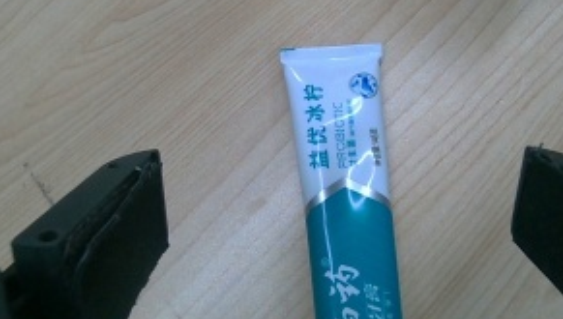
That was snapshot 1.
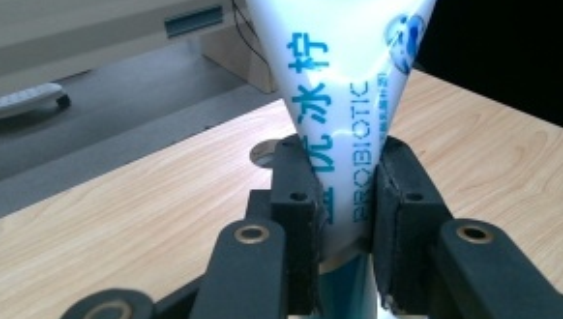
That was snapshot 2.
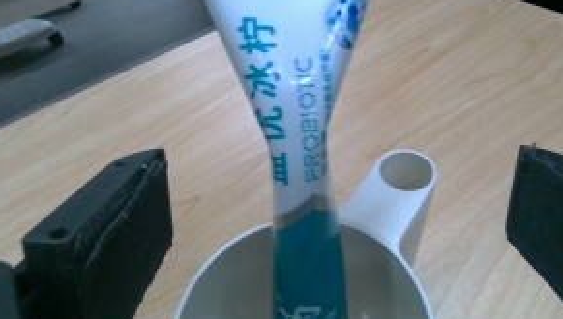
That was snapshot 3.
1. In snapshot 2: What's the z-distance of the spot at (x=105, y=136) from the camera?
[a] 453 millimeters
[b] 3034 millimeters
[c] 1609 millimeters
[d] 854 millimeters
c
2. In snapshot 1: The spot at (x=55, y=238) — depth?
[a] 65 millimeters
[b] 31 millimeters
a
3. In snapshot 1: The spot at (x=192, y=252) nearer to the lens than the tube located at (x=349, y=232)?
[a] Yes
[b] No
b
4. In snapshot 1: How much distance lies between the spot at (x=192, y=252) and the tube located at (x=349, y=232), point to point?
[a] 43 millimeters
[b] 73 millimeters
b
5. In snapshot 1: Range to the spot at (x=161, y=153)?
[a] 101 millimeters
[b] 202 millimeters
b
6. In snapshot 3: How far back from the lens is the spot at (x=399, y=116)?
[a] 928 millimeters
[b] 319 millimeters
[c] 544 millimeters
b
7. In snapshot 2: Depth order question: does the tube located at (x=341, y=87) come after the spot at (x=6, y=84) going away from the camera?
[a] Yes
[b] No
b
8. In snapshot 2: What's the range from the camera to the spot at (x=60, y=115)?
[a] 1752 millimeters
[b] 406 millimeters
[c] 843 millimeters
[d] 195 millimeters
a
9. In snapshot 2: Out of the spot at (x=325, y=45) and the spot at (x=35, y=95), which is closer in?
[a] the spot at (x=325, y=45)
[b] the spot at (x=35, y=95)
a
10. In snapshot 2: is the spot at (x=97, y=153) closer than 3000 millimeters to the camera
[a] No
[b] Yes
b
